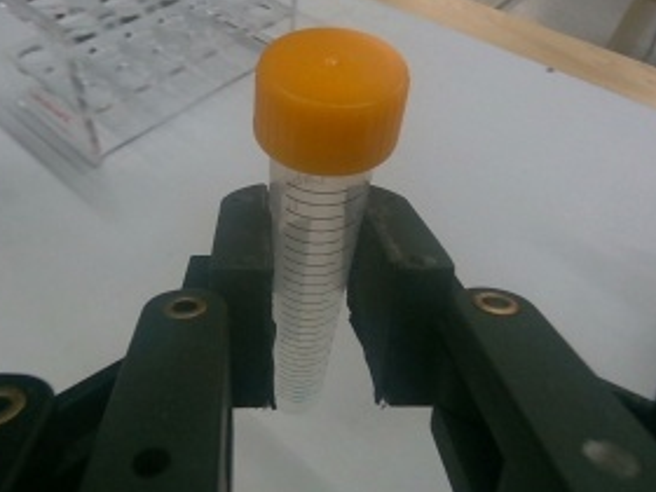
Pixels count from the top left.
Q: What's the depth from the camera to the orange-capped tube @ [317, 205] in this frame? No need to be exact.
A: About 3 in
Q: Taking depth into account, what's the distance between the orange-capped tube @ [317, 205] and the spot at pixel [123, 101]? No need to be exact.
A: About 8 in
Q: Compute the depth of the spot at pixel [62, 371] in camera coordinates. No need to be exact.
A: About 7 in
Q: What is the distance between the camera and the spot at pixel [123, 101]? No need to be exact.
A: About 10 in
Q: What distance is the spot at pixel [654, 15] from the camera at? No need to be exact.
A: About 52 in
